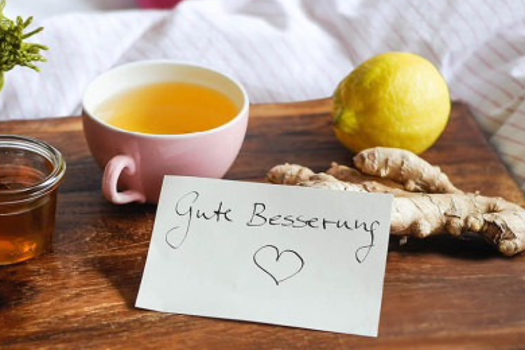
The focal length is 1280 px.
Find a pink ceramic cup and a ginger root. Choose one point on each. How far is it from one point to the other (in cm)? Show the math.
Pink ceramic cup: at (159, 151), depth ≈ 74.0 cm
Ginger root: at (420, 197), depth ≈ 74.3 cm
Offset in the image plane ≈ 15.4 cm
Depth offset = 74.3 − 74.0 = 0.3 cm
Straight-line distance = √(offset in the image plane² + depth offset²) = √(15.4² + 0.3²) = 15.4 cm
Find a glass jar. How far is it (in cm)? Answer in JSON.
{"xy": [0, 197], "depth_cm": 69.8}
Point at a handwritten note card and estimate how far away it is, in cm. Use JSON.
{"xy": [268, 255], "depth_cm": 71.8}
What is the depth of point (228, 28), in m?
0.986
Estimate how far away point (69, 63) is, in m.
0.952
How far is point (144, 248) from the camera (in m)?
0.735
